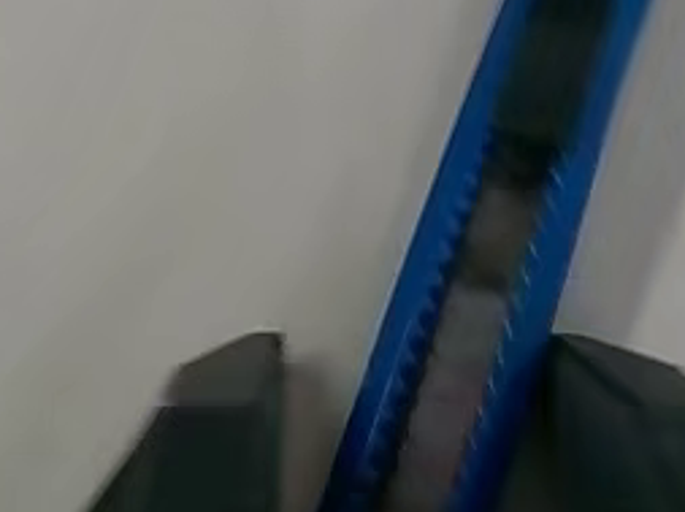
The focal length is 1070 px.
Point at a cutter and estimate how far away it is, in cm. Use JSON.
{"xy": [502, 304], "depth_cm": 9.4}
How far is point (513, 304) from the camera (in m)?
0.09
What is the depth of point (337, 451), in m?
0.10
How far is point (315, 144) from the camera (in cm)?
11.1
